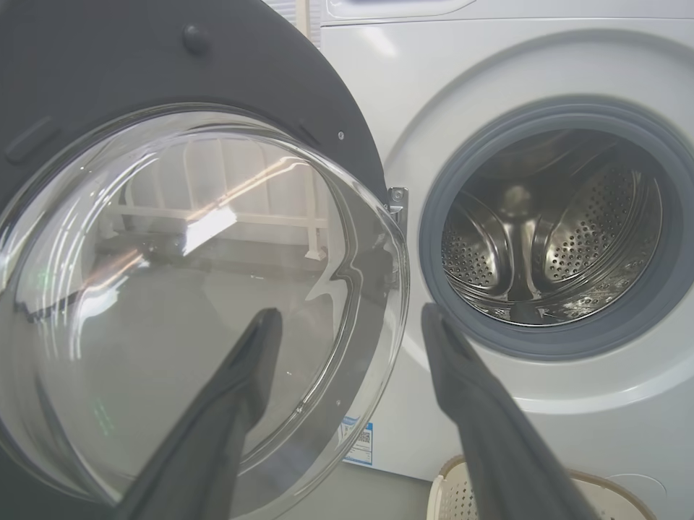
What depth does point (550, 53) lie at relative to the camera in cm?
36.9

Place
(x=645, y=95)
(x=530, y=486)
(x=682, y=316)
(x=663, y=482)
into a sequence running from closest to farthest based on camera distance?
(x=530, y=486)
(x=645, y=95)
(x=682, y=316)
(x=663, y=482)

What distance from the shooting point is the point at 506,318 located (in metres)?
0.50

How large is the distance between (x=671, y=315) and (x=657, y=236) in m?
0.10

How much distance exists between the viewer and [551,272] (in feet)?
2.46

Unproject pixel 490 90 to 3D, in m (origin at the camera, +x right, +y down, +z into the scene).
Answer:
(0.161, -0.190, 0.399)

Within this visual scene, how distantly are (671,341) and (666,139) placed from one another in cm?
25.1

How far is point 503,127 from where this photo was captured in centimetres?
40.5

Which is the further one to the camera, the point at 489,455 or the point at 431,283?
the point at 431,283

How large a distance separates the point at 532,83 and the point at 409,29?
146 millimetres

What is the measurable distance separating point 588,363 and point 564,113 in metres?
0.33

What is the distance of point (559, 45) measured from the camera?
36.4cm

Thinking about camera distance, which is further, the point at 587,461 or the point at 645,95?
the point at 587,461

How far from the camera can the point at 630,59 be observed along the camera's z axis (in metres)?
0.35

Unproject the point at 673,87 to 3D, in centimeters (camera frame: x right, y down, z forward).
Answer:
(33.2, -17.8, 34.4)

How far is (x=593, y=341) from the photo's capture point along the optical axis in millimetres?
450

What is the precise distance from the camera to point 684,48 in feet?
1.06

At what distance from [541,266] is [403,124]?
0.52 m

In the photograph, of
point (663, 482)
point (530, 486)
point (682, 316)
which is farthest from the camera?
point (663, 482)

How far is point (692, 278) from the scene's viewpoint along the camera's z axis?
391 mm

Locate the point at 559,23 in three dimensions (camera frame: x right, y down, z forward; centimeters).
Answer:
(21.0, -23.5, 34.7)

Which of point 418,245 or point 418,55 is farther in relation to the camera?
point 418,245

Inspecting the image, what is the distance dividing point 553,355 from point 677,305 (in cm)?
15.7
